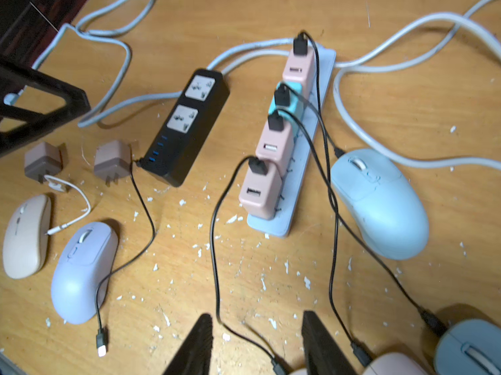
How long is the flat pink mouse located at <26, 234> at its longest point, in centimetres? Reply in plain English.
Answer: Around 10.5 cm, longest side.
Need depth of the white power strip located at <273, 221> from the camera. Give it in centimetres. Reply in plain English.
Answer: The white power strip located at <273, 221> sits about 22.5 cm away.
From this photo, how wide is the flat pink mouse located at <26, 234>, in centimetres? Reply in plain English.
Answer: 5.8 cm wide.
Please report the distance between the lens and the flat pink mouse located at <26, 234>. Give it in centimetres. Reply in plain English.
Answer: Approximately 29.9 cm.
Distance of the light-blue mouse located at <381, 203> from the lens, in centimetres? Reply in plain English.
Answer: The light-blue mouse located at <381, 203> sits about 20.2 cm away.
